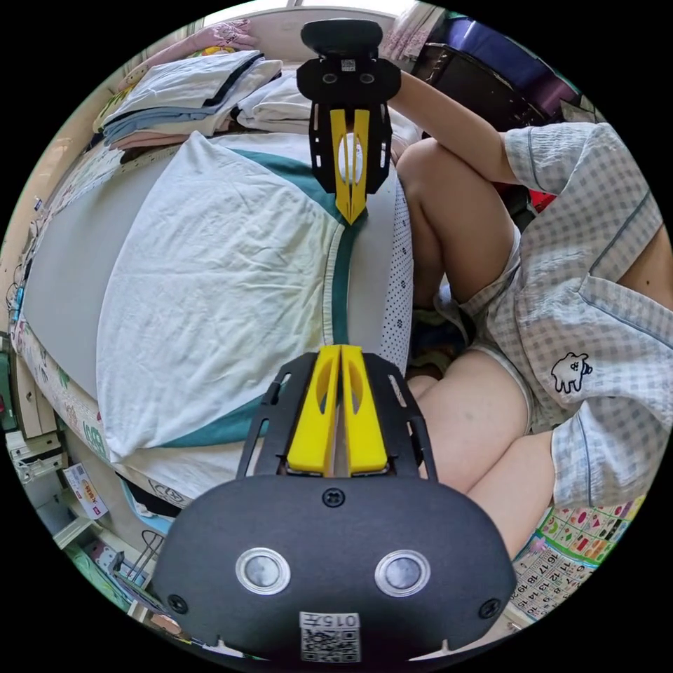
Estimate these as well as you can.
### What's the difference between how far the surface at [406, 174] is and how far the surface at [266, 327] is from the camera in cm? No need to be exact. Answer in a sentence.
Behind the surface at [266, 327], at a greater camera distance, sits the surface at [406, 174], by 7 centimeters.

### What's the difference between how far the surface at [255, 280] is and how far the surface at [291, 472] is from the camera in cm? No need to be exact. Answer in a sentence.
Behind the surface at [291, 472], at a greater camera distance, sits the surface at [255, 280], by 14 centimeters.

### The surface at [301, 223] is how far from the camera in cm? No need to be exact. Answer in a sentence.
From where the picture was taken, the surface at [301, 223] is about 21 centimeters away.

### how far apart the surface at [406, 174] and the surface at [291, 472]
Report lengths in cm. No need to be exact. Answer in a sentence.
The surface at [291, 472] lies at a distance from the surface at [406, 174] of about 44 centimeters.

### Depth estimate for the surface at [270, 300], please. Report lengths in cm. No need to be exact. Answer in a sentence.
From the viewpoint of this photo, the surface at [270, 300] is 20 centimeters away.

